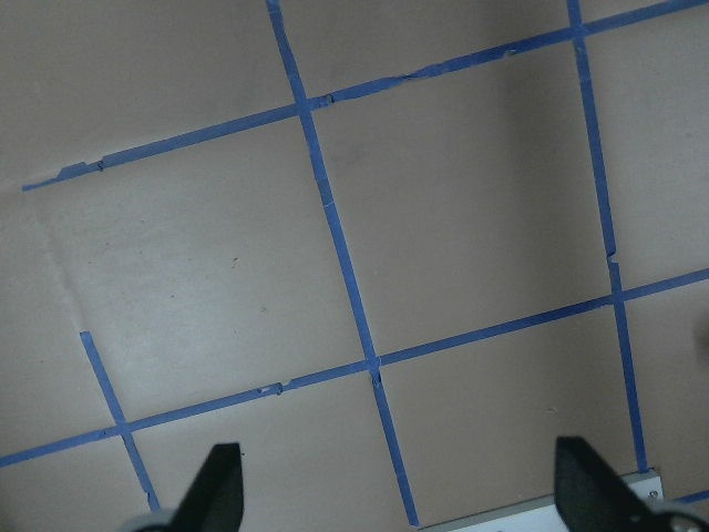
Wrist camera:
Compute the depth of the point at (x=96, y=116) in camera coordinates. (Unit: centimetres)
About 42.9 centimetres.
Range to the point at (x=607, y=394)? (Unit: centimetres)
About 50.5 centimetres.
What's the straight distance from the point at (x=607, y=394) over to the point at (x=226, y=502)? (Unit: centimetres)
About 47.3 centimetres.
Now find how far the point at (x=96, y=116) is from the point at (x=305, y=286). (Unit: centimetres)
About 22.6 centimetres.
How far into the scene is the point at (x=350, y=444), counting from the camera? (Unit: centimetres)
About 50.7 centimetres.
What distance separates the point at (x=668, y=289) from the camera? (Unit: centimetres)
About 48.3 centimetres.
From the camera, how far is the point at (x=226, y=502)? (Unit: centimetres)
About 12.9 centimetres.
please estimate depth for the point at (x=305, y=286)
(Unit: centimetres)
About 46.9 centimetres.
